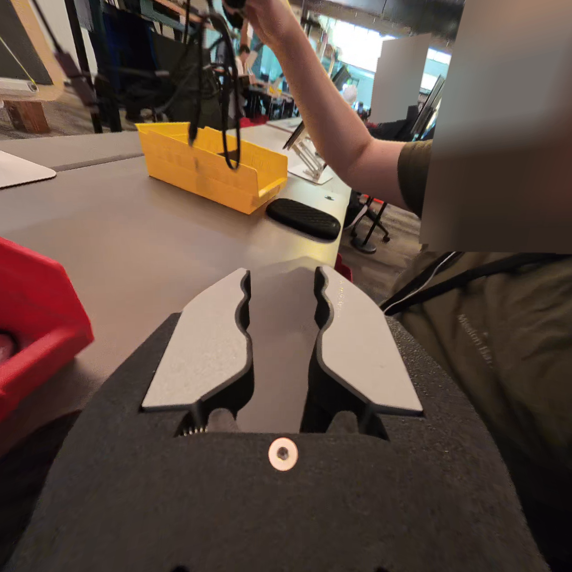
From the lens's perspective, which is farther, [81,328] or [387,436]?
[81,328]

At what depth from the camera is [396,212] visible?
10.967 feet

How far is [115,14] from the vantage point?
2.065m

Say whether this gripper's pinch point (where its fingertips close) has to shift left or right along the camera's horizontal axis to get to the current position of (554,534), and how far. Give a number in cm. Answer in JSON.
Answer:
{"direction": "right", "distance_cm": 25.9}

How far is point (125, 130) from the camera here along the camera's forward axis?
9.893ft

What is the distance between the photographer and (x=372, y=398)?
0.064m

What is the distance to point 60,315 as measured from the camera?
0.198m

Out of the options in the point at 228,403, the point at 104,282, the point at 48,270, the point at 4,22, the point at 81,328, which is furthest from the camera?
the point at 4,22

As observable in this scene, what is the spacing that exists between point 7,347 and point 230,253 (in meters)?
0.276

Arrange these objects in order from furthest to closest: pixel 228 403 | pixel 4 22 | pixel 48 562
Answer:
pixel 4 22 → pixel 228 403 → pixel 48 562

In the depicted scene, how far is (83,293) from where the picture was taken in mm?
279

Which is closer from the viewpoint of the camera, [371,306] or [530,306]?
[371,306]

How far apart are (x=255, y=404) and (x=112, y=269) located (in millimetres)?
256

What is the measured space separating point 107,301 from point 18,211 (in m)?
0.243

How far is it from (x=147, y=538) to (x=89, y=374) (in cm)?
24.0

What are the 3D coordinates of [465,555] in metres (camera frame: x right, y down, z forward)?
(0.028, 0.043, 0.038)

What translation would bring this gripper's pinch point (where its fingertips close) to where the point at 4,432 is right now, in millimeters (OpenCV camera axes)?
(-202, 114, 30)

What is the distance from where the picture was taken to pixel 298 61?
0.370 m

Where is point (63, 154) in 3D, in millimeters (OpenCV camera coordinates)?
(-497, -293, 536)

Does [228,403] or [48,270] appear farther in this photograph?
[48,270]

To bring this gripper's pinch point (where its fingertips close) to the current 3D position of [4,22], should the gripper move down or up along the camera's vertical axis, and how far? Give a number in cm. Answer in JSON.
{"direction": "up", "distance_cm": 37.0}

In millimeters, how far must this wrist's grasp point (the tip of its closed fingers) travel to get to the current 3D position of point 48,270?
173

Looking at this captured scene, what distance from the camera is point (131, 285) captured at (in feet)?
1.007

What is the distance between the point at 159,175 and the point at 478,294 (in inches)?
25.27

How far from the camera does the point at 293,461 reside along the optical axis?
4.9 centimetres

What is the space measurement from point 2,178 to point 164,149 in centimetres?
26.6

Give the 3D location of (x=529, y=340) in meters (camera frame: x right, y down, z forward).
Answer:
(0.221, 0.050, 0.217)
